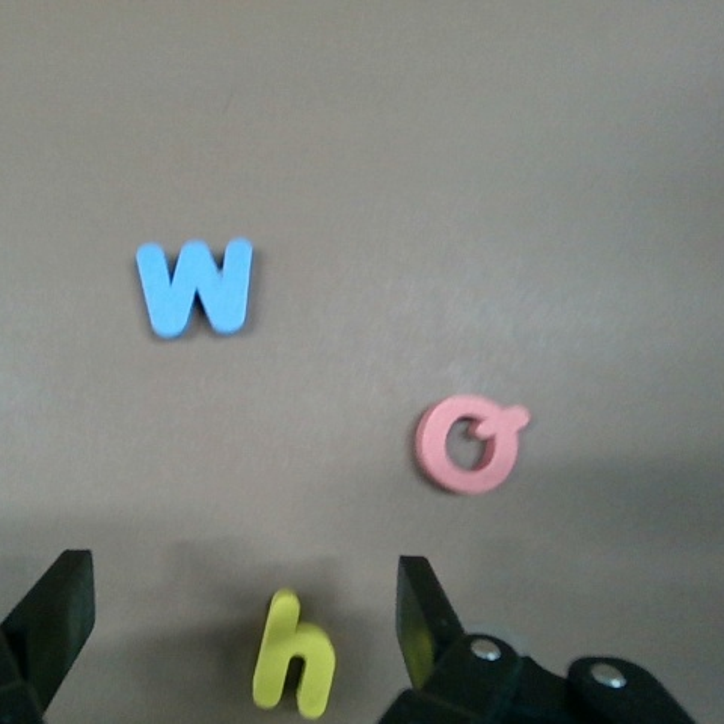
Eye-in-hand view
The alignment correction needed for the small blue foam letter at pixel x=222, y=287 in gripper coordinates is 0.01 metres left and 0.09 metres up.
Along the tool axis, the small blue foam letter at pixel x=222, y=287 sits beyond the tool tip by 0.04 metres.
